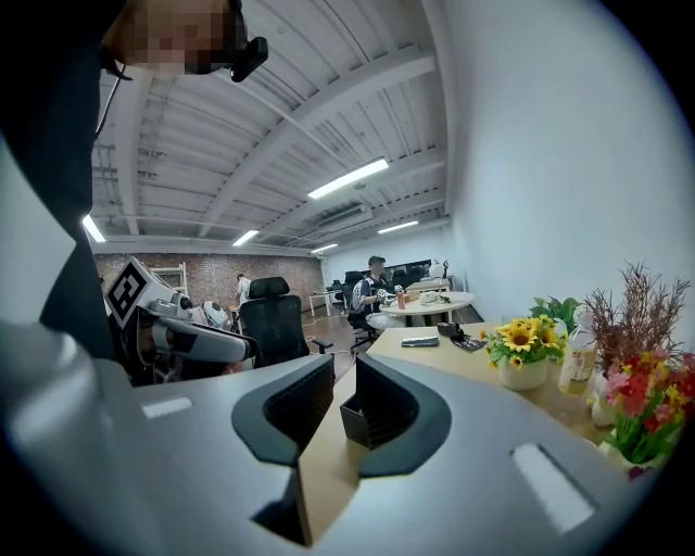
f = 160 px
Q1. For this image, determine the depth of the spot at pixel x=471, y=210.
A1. 207 cm.

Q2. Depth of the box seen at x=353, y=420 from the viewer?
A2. 25 cm.

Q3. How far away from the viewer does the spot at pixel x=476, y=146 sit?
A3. 115 cm.

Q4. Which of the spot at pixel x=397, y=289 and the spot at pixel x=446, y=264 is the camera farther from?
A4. The spot at pixel x=446, y=264.

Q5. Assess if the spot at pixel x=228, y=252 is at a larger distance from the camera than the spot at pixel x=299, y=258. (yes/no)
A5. No.

